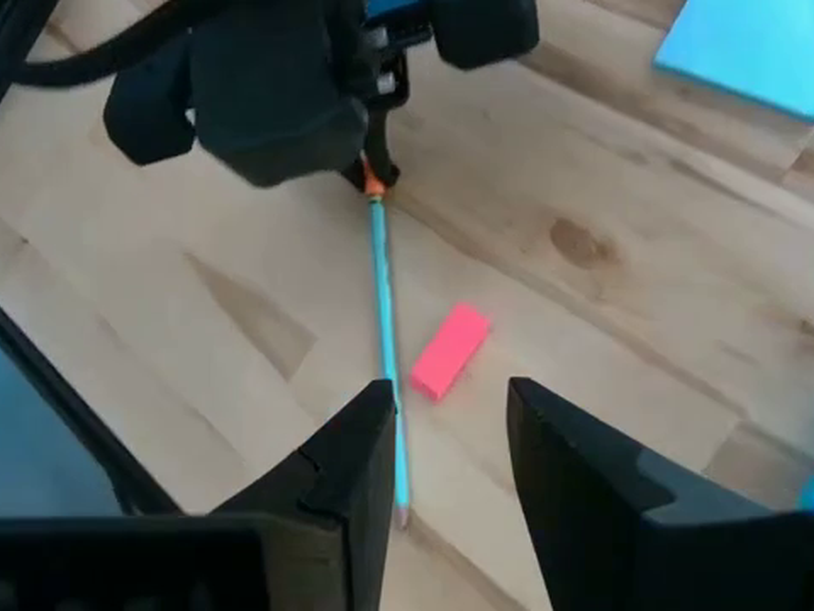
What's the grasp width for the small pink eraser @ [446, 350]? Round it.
Around 2cm across.

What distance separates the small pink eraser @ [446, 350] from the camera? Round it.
28cm, roughly.

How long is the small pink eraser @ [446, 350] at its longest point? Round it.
I'd put the small pink eraser @ [446, 350] at 5cm.

